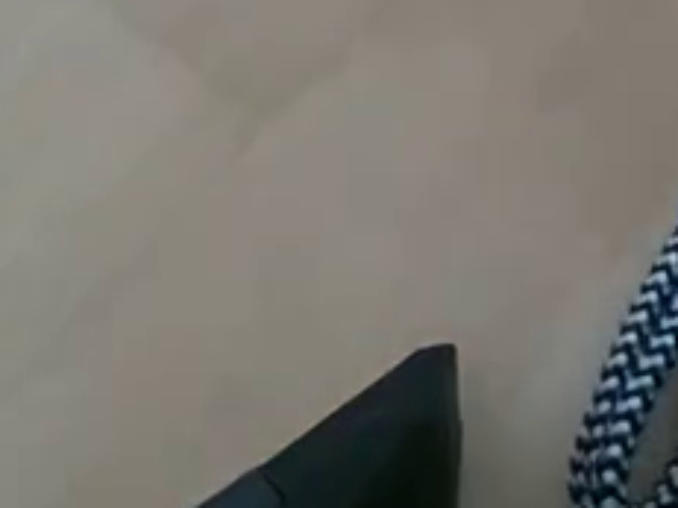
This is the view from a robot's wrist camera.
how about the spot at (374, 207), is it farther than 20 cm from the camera no
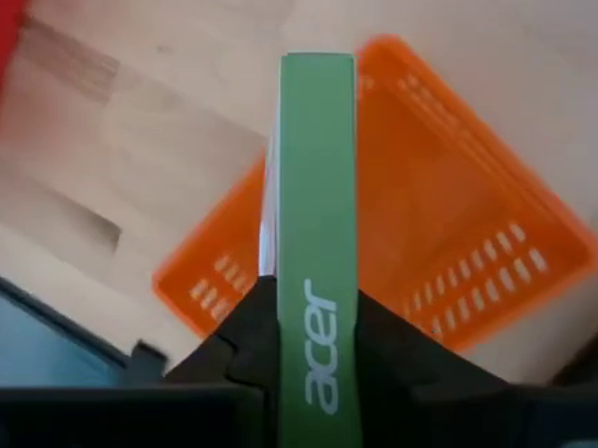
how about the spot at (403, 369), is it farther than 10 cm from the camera no
